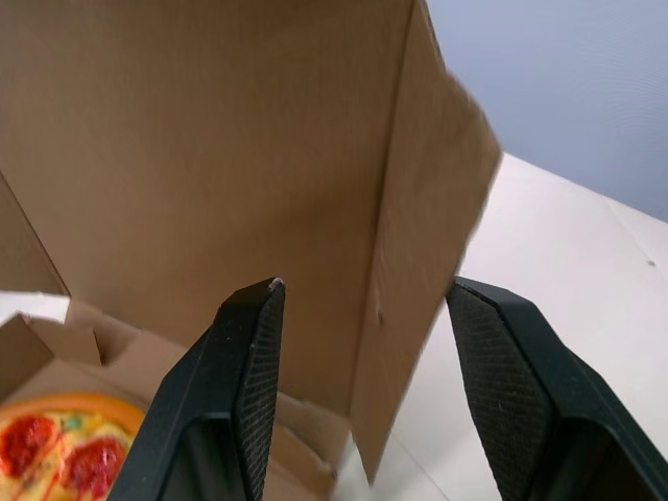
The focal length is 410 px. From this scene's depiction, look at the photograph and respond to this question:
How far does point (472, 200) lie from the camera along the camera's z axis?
7.5 cm

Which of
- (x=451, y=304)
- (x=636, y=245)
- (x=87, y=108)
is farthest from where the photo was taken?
(x=636, y=245)

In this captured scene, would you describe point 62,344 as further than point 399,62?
Yes

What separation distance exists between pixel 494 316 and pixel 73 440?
22.2cm

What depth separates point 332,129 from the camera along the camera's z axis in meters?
0.107

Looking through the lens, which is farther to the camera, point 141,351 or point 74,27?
point 141,351

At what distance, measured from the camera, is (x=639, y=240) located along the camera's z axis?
40.8cm

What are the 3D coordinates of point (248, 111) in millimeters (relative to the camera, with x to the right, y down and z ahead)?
(-23, -39, 113)

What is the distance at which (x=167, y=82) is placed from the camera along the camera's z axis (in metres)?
0.117

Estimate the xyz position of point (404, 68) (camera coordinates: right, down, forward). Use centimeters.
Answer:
(1.6, -4.1, 9.1)

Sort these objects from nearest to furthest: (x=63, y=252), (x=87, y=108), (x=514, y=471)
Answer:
(x=514, y=471)
(x=87, y=108)
(x=63, y=252)

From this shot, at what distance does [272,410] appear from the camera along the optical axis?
80 mm

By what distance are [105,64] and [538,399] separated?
140mm

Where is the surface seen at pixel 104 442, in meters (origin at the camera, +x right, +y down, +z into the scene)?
(-0.115, 0.096, 0.205)

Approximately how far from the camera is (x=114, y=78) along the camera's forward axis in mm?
124

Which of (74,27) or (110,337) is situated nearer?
(74,27)

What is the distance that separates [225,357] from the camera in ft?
0.218

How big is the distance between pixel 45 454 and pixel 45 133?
154 millimetres

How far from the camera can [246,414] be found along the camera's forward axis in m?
0.063

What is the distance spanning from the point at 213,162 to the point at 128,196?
0.177 ft

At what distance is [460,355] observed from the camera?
0.093m

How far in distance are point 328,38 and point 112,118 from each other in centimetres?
8.6

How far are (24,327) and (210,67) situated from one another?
0.710ft
